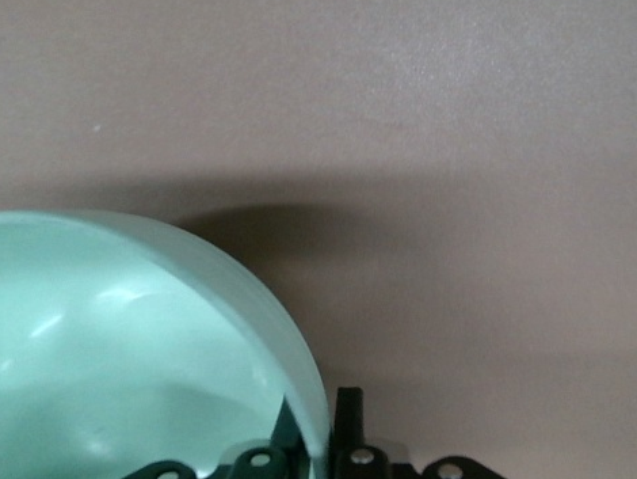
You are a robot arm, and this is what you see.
Q: Depth reading at the spot at pixel <456, 413>? Answer in a sentence.
A: The depth is 17.6 cm.
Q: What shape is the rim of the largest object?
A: Round and curved
Q: Camera-to-bowl at <99, 361> range? Answer in a sentence.
A: It's about 18.8 cm away.
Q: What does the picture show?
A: A black gripper holds the edge of a shiny, pale turquoise bowl over a plain, brownish-grey surface.
Q: Hey, which is nearer the camera, the spot at pixel <339, 257> or the spot at pixel <470, 475>? Answer in a sentence.
A: That's the spot at pixel <470, 475>.
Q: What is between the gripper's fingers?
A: The rim of the pale turquoise bowl is between the gripper's fingers.
